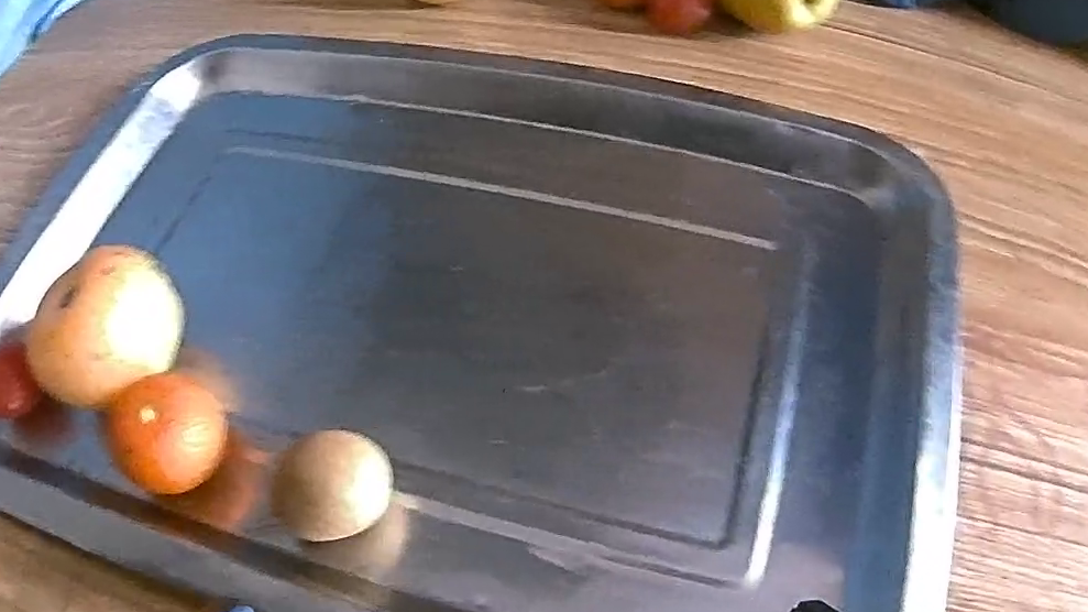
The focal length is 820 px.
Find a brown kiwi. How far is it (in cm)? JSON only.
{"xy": [333, 485], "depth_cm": 19.2}
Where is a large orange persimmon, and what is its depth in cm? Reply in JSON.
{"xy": [106, 326], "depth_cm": 20.2}
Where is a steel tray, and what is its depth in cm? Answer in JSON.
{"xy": [876, 359], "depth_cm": 22.1}
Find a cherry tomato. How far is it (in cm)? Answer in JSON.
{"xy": [3, 381], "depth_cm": 21.8}
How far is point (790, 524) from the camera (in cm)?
19.9
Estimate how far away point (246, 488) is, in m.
0.215
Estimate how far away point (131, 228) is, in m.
0.269
